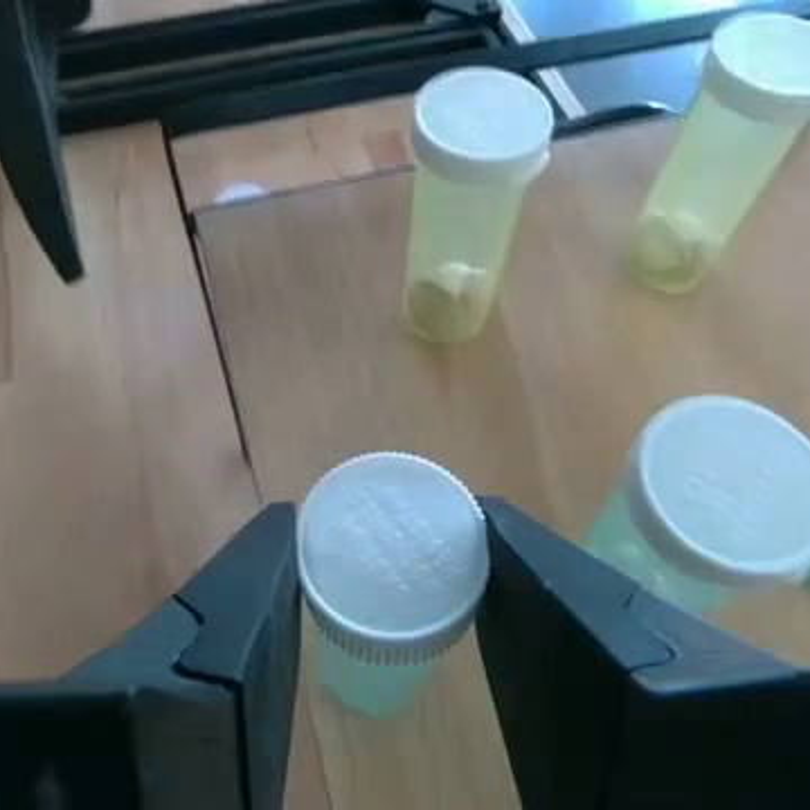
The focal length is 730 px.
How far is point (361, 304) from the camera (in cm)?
19.0
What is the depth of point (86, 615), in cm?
29.6
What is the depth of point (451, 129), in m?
0.138
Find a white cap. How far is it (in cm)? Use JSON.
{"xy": [392, 520], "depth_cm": 9.6}
